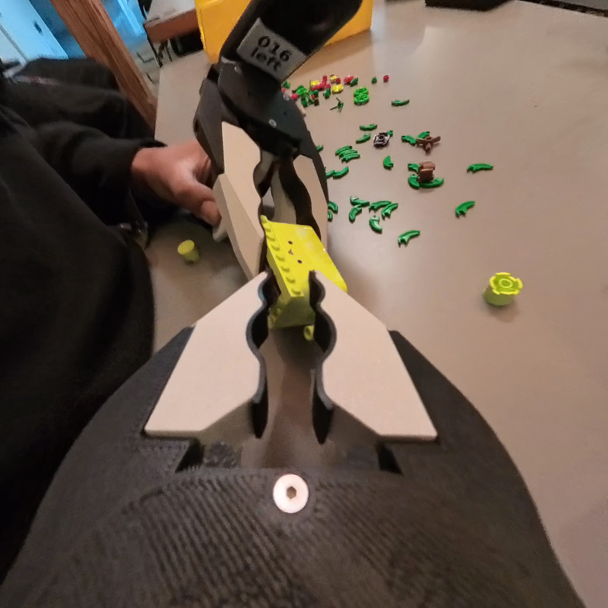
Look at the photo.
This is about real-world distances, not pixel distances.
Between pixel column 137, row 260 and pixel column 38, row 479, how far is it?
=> 163 millimeters.
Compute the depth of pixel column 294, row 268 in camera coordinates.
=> 154 millimeters.
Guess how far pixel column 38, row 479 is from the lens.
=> 149 millimeters.
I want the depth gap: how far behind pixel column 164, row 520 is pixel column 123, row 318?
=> 150 millimeters.
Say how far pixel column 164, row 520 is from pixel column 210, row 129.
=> 183 millimeters.
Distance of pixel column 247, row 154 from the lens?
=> 173 millimeters.
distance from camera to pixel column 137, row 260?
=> 242 millimeters.
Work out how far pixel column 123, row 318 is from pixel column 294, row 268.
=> 134 millimeters.
